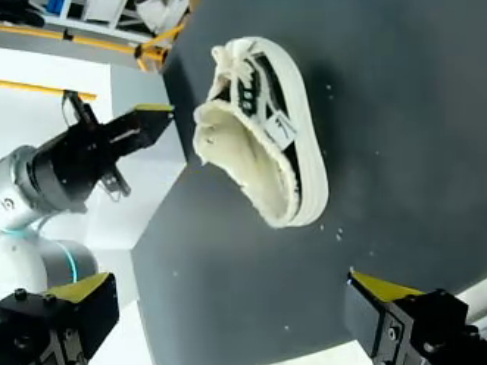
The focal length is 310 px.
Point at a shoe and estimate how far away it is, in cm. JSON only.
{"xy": [255, 133], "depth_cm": 30.2}
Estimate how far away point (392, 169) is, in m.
0.263
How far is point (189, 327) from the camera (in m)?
0.537
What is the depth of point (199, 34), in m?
0.600
